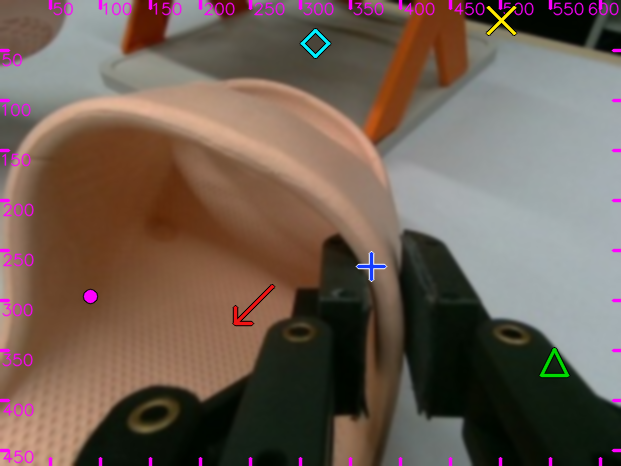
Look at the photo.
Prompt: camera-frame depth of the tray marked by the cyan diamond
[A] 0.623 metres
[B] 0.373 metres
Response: B

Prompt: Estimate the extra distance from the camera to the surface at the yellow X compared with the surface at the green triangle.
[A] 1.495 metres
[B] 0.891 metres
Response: A

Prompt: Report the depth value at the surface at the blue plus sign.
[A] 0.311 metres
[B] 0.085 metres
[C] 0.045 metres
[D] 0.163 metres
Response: B

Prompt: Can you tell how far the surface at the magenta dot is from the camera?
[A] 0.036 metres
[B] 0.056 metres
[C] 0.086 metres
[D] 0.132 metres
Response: D

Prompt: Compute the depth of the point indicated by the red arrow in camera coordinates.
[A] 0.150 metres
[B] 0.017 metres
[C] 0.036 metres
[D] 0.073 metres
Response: A

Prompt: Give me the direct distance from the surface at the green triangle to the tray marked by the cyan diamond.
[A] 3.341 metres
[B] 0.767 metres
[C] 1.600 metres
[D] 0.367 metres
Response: D

